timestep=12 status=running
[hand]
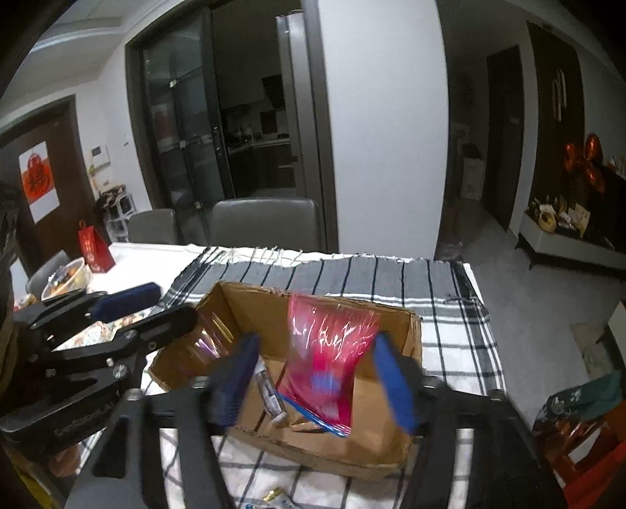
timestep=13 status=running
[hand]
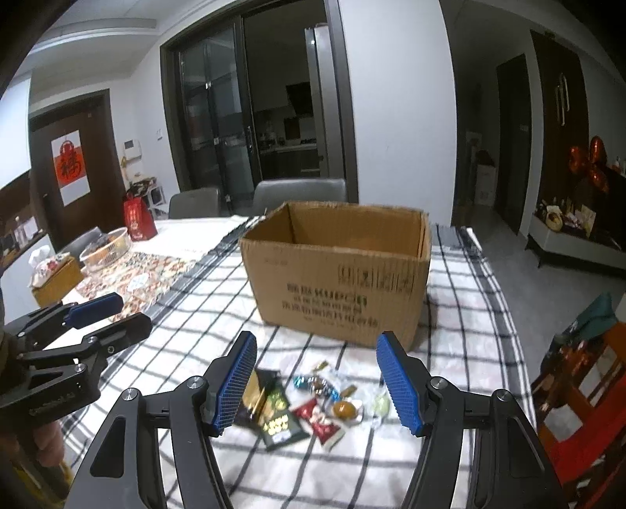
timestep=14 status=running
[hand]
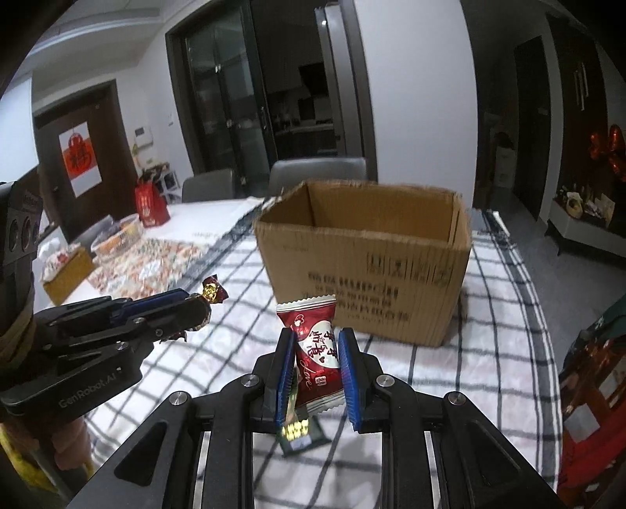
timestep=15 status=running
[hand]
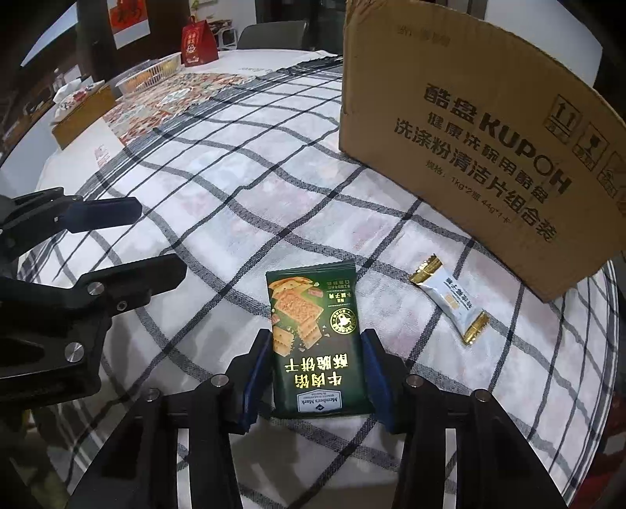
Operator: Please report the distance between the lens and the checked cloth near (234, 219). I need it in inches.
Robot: around 6.6 in
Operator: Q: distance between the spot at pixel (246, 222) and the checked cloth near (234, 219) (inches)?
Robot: around 0.4 in
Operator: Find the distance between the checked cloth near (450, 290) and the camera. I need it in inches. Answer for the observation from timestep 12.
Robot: around 17.3 in
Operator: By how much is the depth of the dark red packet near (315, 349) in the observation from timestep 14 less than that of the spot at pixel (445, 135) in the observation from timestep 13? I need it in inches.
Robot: 36.6 in
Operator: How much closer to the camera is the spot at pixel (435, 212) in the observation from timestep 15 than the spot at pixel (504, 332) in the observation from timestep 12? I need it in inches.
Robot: 36.6 in
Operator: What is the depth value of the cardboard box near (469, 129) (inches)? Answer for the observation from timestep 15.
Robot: around 4.1 in
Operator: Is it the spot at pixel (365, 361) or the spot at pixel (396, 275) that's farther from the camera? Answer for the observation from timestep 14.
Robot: the spot at pixel (396, 275)
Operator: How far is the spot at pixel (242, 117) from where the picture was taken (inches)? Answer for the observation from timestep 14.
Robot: around 58.2 in
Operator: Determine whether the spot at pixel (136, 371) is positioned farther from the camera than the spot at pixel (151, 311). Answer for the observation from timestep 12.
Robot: no
